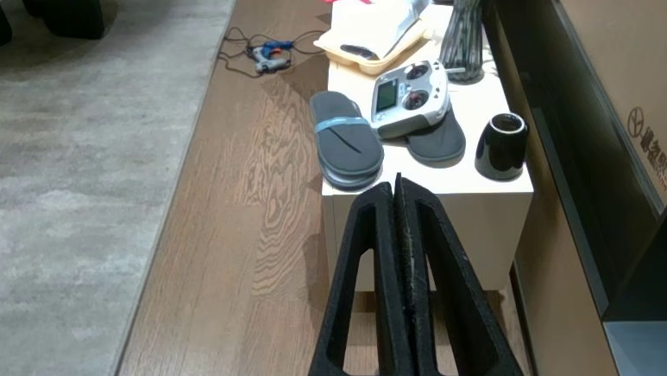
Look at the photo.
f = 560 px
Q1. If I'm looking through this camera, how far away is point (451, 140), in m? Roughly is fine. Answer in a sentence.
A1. Its depth is about 1.1 m.

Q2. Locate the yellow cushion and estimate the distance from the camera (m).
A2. I can't find the yellow cushion in this picture.

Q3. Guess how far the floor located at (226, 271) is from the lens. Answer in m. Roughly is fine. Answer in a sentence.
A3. The camera is 1.4 m from the floor located at (226, 271).

